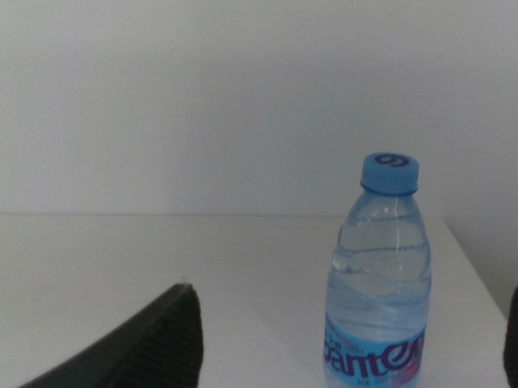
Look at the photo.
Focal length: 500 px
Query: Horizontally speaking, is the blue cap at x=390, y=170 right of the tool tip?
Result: Yes
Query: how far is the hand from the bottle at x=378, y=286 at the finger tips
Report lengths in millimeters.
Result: 187
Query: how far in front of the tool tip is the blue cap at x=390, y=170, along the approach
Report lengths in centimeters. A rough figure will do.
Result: 17
